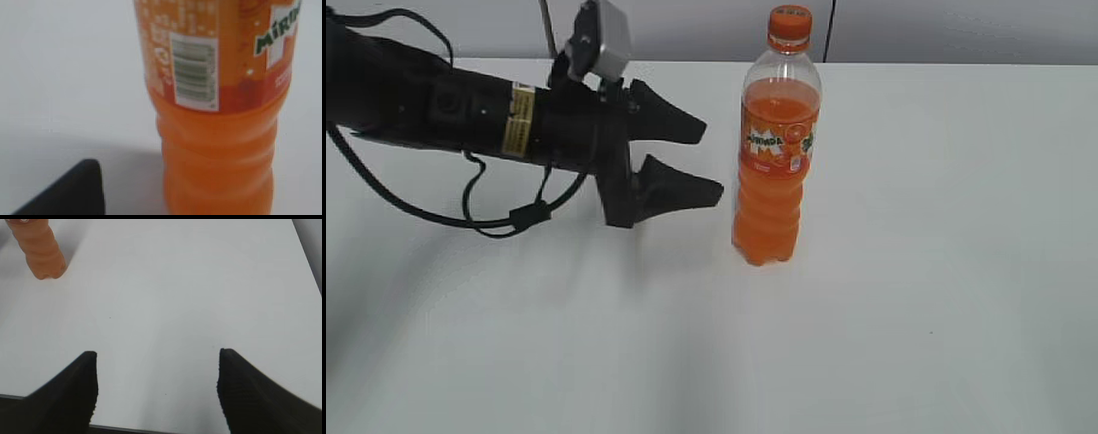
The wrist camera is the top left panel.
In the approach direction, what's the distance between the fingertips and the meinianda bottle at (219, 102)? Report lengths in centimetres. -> 2.2 centimetres
